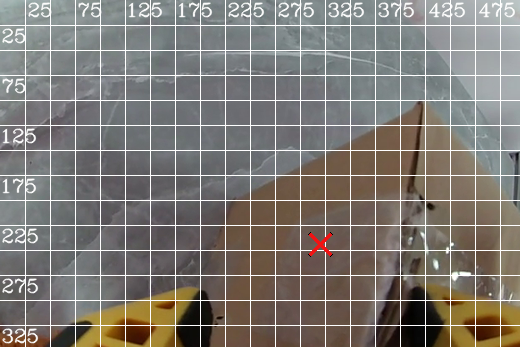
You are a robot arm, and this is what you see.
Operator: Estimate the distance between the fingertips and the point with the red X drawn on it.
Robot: 3.3 centimeters
